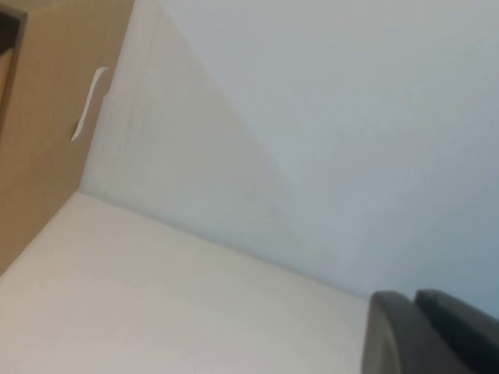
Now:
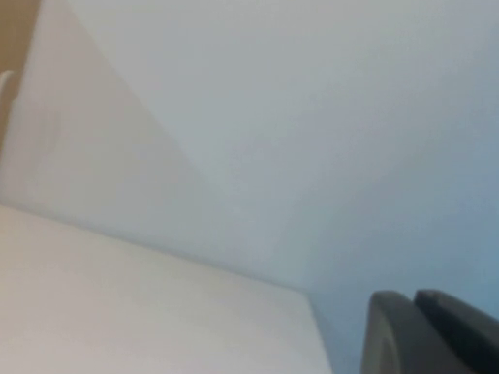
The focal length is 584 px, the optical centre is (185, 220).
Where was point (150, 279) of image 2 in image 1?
[228, 276]
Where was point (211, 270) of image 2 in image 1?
[289, 271]
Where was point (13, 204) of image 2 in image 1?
[99, 196]
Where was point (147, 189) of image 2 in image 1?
[229, 186]
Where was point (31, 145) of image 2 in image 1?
[119, 140]
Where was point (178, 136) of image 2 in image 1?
[264, 134]
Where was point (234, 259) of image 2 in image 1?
[314, 261]
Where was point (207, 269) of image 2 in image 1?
[286, 270]
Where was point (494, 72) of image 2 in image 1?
out of view
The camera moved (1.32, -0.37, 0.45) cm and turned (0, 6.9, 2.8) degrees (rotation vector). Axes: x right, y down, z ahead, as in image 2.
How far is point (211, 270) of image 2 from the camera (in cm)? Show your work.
In image 1: (289, 271)
Lens distortion: small
Corrected for the turn = (289, 271) rotated by (0, -6.9, -2.8) degrees = (220, 267)
Parallax in x = 220 - 211 = 9 px, too small to triangulate
Estimated depth ≈ 83.1 cm
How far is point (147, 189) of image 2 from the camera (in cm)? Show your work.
In image 1: (229, 186)
Lens distortion: small
Corrected for the turn = (229, 186) rotated by (0, -6.9, -2.8) degrees = (157, 186)
Parallax in x = 157 - 147 = 10 px
Pixels from centre = 157 - 185 = -28 px
Depth = (focal length × move right - pixels from centre × move ahead) / parallax = (584 × 1.32 - (-28) × 0.45) / 10 = (770.88 - (-12.6)) / 10 = 783.48 / 10 = 78.3 cm
